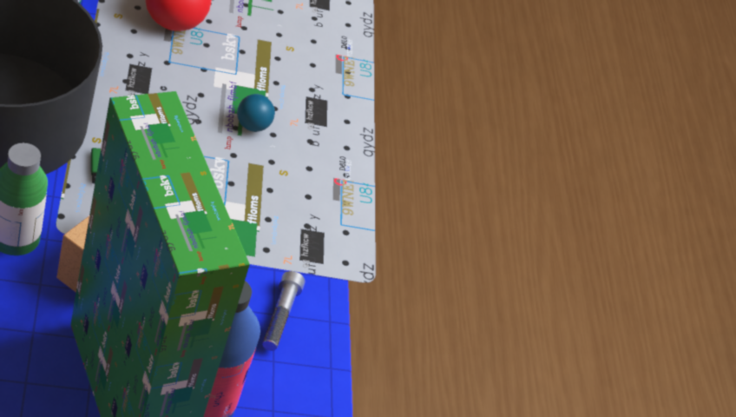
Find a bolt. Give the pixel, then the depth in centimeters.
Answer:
[283, 307], 147.3 centimeters

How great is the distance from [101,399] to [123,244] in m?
0.201

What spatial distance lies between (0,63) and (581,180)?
1649 mm

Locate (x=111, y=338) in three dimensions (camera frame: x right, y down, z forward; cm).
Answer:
(-22.6, 11.5, 128.6)

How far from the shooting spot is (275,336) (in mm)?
1447

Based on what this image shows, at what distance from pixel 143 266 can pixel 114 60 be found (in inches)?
22.12

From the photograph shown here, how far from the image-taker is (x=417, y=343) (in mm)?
2628

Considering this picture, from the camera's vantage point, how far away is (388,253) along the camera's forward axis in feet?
9.040

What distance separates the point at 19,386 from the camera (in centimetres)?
135.7

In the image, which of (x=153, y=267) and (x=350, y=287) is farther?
(x=350, y=287)

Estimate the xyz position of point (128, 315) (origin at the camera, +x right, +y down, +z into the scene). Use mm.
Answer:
(-201, 90, 1226)

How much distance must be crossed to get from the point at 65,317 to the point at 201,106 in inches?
13.53

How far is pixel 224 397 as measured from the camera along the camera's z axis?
4.390ft

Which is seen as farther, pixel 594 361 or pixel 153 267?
pixel 594 361

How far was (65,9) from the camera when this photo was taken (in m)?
1.567

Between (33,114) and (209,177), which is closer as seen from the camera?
(209,177)

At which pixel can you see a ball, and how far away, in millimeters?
[255, 112], 1624 millimeters

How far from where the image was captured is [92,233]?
4.257 ft

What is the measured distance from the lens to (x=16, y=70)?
1.619m
